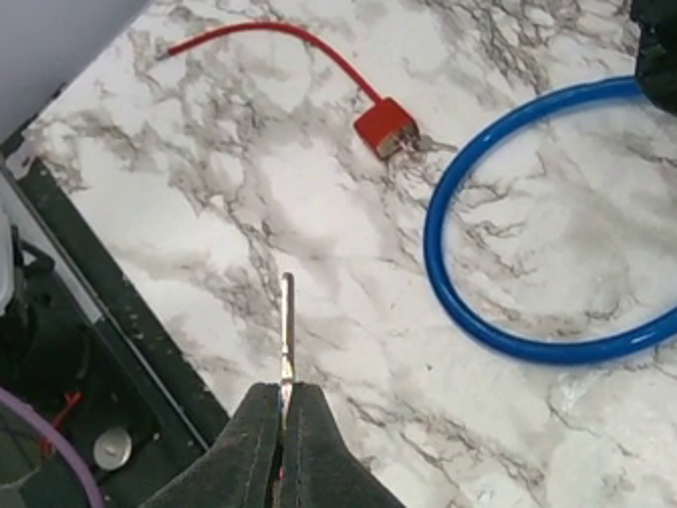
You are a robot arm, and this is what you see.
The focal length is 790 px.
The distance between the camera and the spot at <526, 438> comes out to 43 cm.
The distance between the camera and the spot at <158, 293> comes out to 58 cm.
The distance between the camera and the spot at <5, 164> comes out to 73 cm.
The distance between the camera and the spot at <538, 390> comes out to 44 cm.
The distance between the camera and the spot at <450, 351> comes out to 47 cm.
